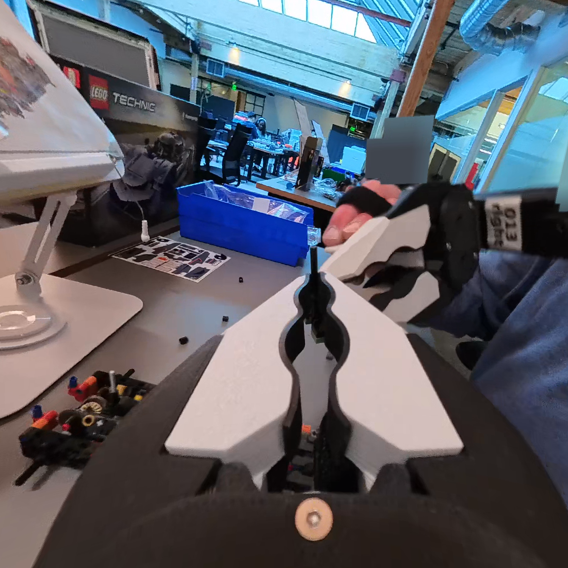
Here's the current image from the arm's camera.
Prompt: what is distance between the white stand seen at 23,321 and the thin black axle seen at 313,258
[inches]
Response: That's roughly 13.6 in.

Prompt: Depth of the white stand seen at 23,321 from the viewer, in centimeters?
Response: I'd say 34.8 cm.

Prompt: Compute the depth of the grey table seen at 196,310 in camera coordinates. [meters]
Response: 0.458 m, roughly.

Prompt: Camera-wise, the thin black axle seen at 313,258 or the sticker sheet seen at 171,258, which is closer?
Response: I'd say the thin black axle.

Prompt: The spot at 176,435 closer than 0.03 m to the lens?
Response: nope

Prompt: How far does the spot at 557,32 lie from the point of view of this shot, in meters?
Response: Roughly 3.197 m.

